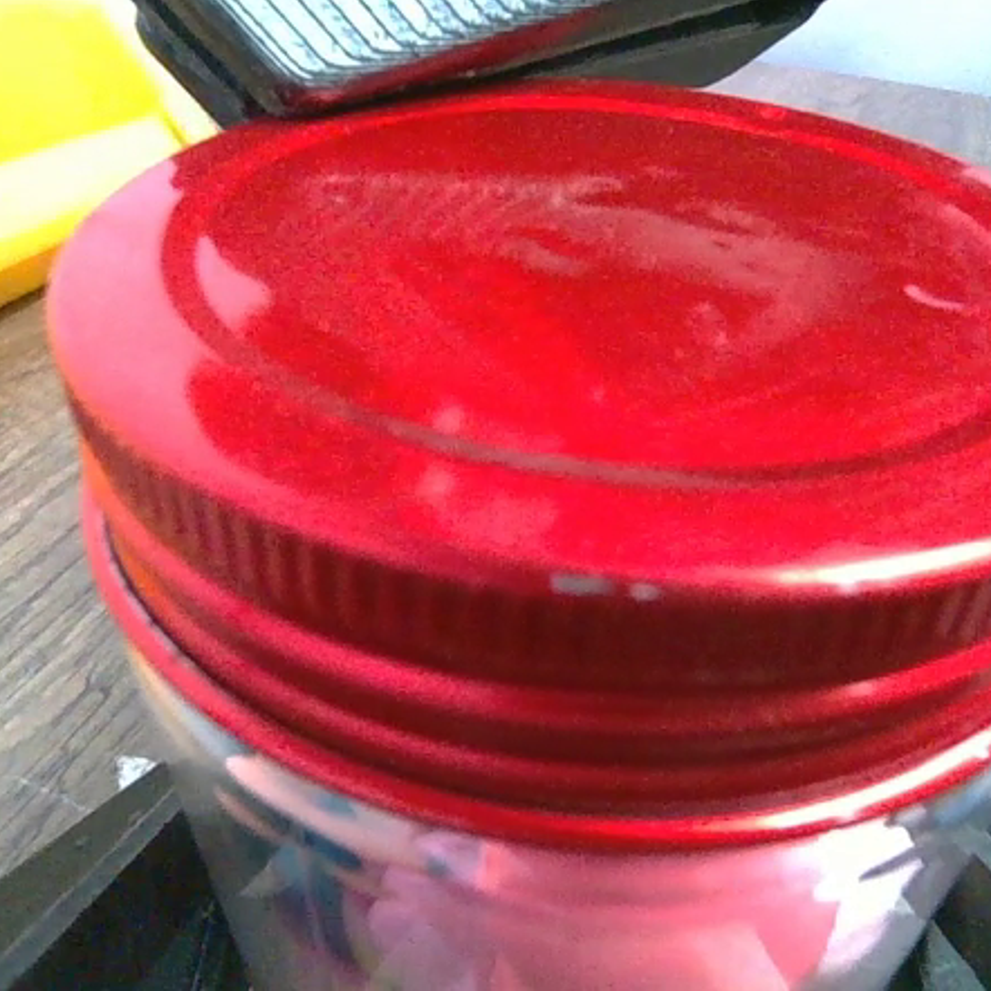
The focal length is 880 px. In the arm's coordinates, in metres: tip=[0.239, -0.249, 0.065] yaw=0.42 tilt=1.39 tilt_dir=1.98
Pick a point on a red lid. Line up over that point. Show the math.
Red lid: pixel (577, 447)
Going straight down, the gripper lands at: (555, 780)
Offset right in the image: about -0.002 m
Offset up in the image: about -0.020 m (measured in the arm's xy plane; from this camera angle, the point appears above the landing spot)
Image right, in the arm's axes = (cos(yaw), sin(yaw)) = (cos(0.42), sin(0.42)) = (0.913, 0.408)
Image up, in the arm's axes = (-sin(yaw), cos(yaw)) = (-0.408, 0.913)
Move = offset right * image right + offset up * image up = -0.002 * (0.913, 0.408) + (-0.020) * (-0.408, 0.913) = (0.006, -0.019) m
Goal = tip + move = (0.239, -0.249) + (0.006, -0.019) = (0.245, -0.268) m
Distance to move = sqrt(0.006^2 + (-0.019)^2) = 0.01992 m
Lined up before moving (within 0.02 m)? 0.01992 < 0.02, so yes
